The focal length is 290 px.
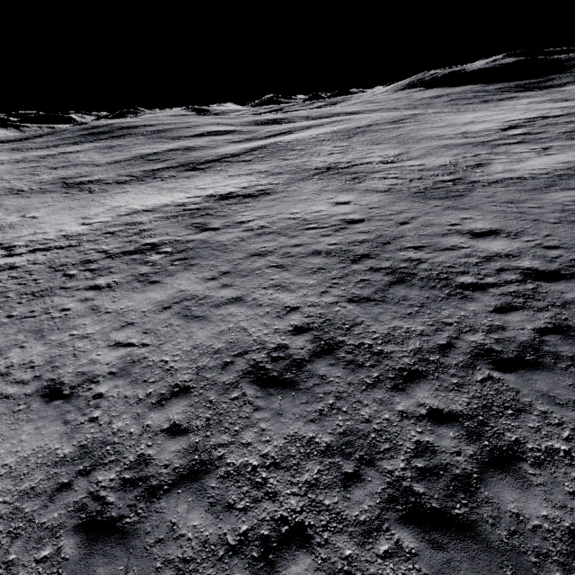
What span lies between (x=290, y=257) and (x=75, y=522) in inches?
400

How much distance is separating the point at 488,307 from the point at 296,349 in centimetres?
573

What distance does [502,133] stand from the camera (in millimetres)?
25172

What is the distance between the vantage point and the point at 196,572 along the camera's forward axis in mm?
4621

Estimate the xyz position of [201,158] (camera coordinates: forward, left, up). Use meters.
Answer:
(40.28, 12.02, 18.06)

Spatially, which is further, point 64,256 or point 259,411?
point 64,256

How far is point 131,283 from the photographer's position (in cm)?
1265

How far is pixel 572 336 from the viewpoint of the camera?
23.5 feet

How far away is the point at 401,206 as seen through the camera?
15180 mm

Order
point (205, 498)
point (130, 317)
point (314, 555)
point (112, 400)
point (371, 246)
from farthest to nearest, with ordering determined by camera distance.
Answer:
point (371, 246) > point (130, 317) > point (112, 400) > point (205, 498) > point (314, 555)

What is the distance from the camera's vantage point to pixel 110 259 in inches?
602

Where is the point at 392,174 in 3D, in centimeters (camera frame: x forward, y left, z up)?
(1998, -728, 784)

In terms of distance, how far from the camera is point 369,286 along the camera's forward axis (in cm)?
1009

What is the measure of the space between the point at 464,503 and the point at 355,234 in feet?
34.7

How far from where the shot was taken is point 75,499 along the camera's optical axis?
567 centimetres

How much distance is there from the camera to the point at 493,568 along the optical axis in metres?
4.27

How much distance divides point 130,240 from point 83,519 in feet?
49.6

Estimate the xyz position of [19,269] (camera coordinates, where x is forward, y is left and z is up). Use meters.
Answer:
(15.58, 14.53, 0.95)

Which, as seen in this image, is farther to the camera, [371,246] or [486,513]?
[371,246]

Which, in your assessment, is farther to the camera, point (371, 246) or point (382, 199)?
point (382, 199)

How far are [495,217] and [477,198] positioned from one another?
2.46 metres

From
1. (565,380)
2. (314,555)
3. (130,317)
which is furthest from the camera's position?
(130,317)

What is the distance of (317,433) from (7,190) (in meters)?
44.5
